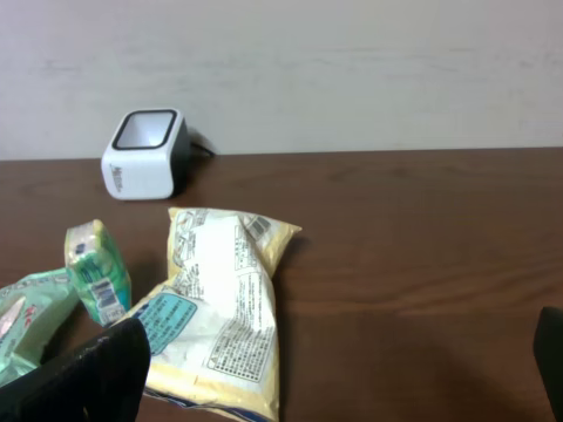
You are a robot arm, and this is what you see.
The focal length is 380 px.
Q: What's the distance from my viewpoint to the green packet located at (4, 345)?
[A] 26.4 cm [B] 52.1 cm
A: A
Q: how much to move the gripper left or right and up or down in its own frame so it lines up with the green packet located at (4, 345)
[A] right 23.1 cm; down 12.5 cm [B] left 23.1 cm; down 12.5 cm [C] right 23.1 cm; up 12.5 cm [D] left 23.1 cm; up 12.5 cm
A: B
